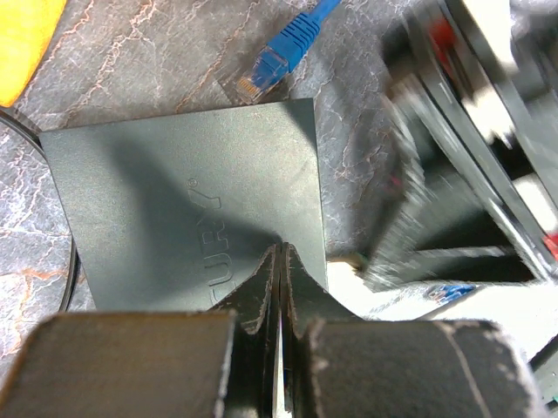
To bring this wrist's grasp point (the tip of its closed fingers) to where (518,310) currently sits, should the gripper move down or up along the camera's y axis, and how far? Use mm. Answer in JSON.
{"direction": "down", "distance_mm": 61}

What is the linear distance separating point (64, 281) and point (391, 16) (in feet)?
0.646

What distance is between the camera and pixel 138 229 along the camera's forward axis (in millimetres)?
130

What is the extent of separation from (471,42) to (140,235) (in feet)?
0.414

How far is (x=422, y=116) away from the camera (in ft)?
0.326

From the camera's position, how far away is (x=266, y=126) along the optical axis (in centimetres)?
13.6

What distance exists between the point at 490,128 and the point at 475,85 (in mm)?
13

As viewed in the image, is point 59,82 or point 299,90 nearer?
point 59,82

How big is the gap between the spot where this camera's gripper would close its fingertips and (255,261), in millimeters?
12

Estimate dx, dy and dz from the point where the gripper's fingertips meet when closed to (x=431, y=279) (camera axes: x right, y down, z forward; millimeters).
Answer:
(75, 16, 21)

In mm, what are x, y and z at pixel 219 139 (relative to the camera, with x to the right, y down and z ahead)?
(-25, -27, 131)

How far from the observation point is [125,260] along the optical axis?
13.2cm

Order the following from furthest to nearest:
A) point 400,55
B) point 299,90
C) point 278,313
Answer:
point 299,90 → point 400,55 → point 278,313

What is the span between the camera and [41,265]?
144 millimetres

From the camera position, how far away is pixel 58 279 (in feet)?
0.486

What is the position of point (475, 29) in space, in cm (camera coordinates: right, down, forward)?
(5.2, -5.0, 9.2)

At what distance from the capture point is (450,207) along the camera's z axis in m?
0.131

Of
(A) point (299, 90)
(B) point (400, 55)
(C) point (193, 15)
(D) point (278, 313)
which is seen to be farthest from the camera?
(A) point (299, 90)

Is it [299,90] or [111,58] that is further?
[299,90]

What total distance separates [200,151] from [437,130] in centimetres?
8.3

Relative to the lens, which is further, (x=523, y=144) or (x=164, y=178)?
(x=164, y=178)

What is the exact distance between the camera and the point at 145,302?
0.139 m

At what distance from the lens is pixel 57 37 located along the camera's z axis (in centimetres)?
12.5

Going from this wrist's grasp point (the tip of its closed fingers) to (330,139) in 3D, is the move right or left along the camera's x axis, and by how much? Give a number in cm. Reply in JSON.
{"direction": "right", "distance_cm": 2.6}

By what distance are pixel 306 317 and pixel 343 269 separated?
4.93 inches

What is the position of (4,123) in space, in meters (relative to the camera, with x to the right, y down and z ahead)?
(-0.101, -0.032, 0.122)

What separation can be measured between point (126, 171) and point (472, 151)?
0.115 meters
